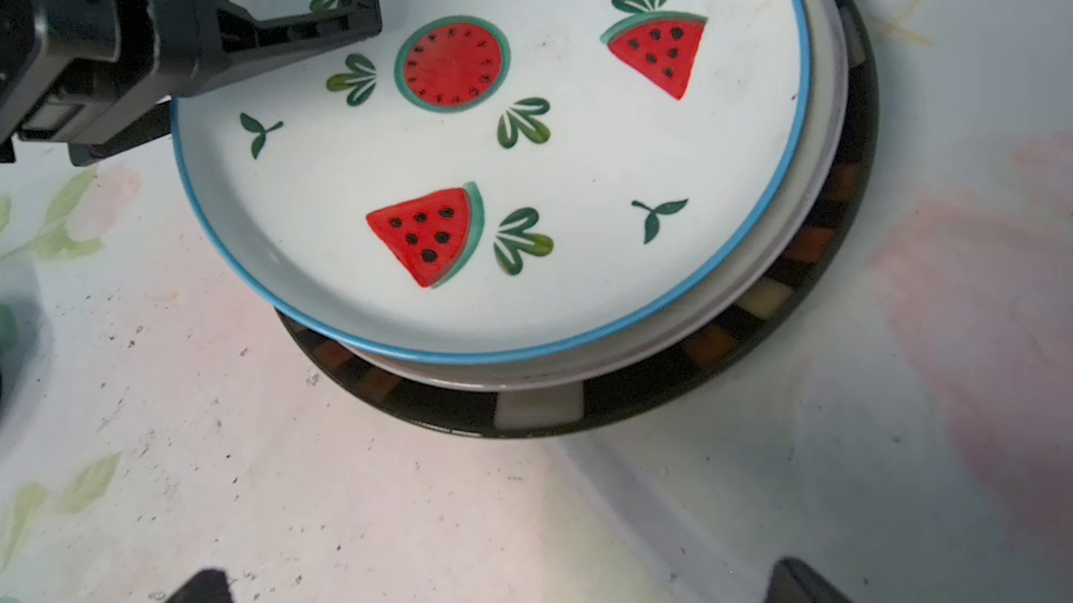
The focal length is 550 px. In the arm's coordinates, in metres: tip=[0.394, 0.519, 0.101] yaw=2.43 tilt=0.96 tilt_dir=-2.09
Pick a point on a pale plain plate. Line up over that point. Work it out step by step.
Pale plain plate: at (827, 96)
Where the gripper would land: (560, 587)
Offset right in the picture ~ 0.094 m
Offset up in the picture ~ 0.119 m
Picture right, in the arm's axes = (cos(yaw), sin(yaw)) = (cos(2.43), sin(2.43)) = (-0.757, 0.653)
Picture up, in the arm's axes = (-sin(yaw), cos(yaw)) = (-0.653, -0.757)
Move = offset right * picture right + offset up * picture up = 0.094 * (-0.757, 0.653) + 0.119 * (-0.653, -0.757) = (-0.149, -0.029) m
Target = tip + move = (0.394, 0.519) + (-0.149, -0.029) = (0.245, 0.490) m
Length of the move = sqrt((-0.149)**2 + (-0.029)**2) = 0.152 m
Lined up to begin with (within 0.02 m)? 0.152 >= 0.02, so no
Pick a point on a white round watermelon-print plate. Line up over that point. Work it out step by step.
White round watermelon-print plate: at (490, 104)
Where the gripper would land: (560, 587)
Offset right in the picture ~ -0.009 m
Offset up in the picture ~ 0.143 m
Picture right, in the arm's axes = (cos(yaw), sin(yaw)) = (cos(2.43), sin(2.43)) = (-0.757, 0.653)
Picture up, in the arm's axes = (-sin(yaw), cos(yaw)) = (-0.653, -0.757)
Move = offset right * picture right + offset up * picture up = -0.009 * (-0.757, 0.653) + 0.143 * (-0.653, -0.757) = (-0.087, -0.114) m
Target = tip + move = (0.394, 0.519) + (-0.087, -0.114) = (0.307, 0.405) m
Length of the move = sqrt((-0.087)**2 + (-0.114)**2) = 0.143 m
Lined up to begin with (within 0.02 m)? 0.143 >= 0.02, so no
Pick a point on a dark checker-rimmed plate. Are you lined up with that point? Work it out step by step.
Dark checker-rimmed plate: at (643, 404)
Where the gripper would land: (560, 587)
Offset right in the picture ~ 0.030 m
Offset up in the picture ~ 0.042 m
Picture right, in the arm's axes = (cos(yaw), sin(yaw)) = (cos(2.43), sin(2.43)) = (-0.757, 0.653)
Picture up, in the arm's axes = (-sin(yaw), cos(yaw)) = (-0.653, -0.757)
Move = offset right * picture right + offset up * picture up = 0.030 * (-0.757, 0.653) + 0.042 * (-0.653, -0.757) = (-0.050, -0.012) m
Target = tip + move = (0.394, 0.519) + (-0.050, -0.012) = (0.344, 0.507) m
Length of the move = sqrt((-0.050)**2 + (-0.012)**2) = 0.051 m
Lined up (within 0.02 m)? 0.051 >= 0.02, so no
